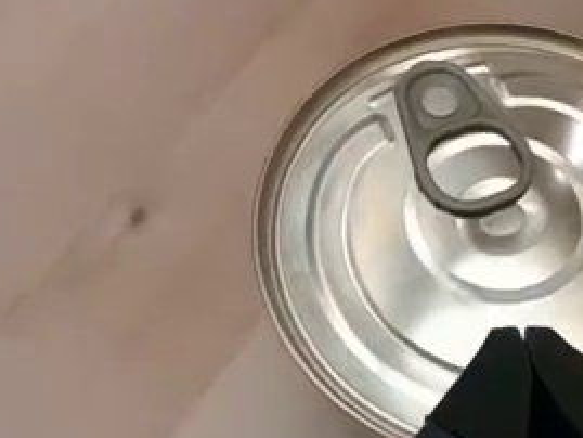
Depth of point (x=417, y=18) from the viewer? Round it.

~18 cm

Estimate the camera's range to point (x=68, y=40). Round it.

~19 cm

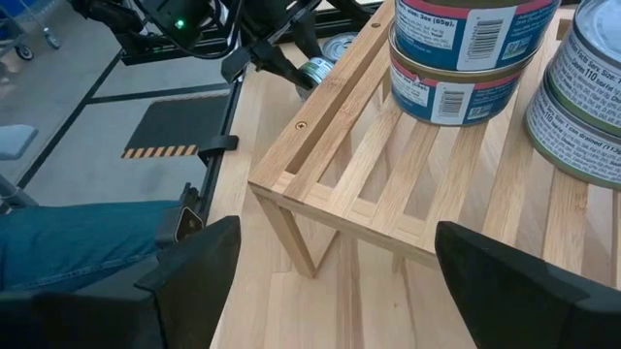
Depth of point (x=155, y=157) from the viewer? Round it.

~164 cm

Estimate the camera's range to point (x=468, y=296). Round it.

~9 cm

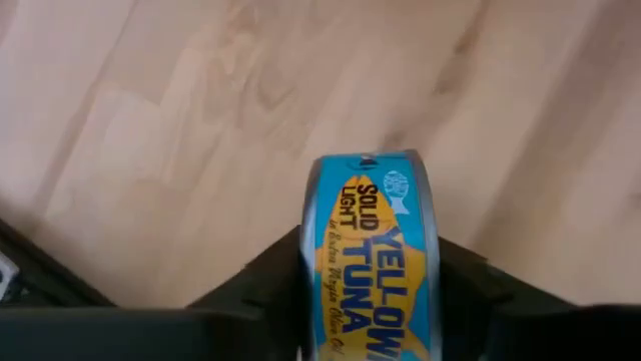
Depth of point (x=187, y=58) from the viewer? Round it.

~20 cm

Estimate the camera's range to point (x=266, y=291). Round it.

~6 cm

